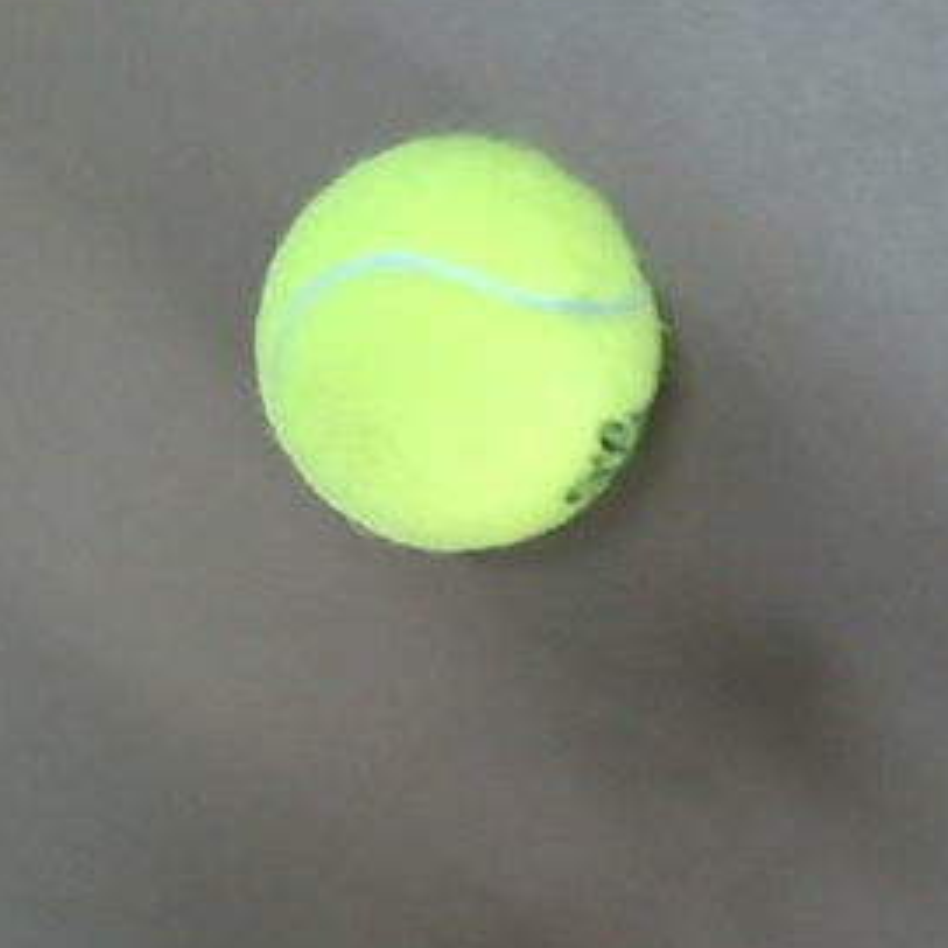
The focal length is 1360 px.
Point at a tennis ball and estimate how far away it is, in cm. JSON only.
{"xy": [453, 316], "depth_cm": 19.9}
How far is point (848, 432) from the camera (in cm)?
25.2
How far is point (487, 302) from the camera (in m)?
0.198
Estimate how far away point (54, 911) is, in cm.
31.4
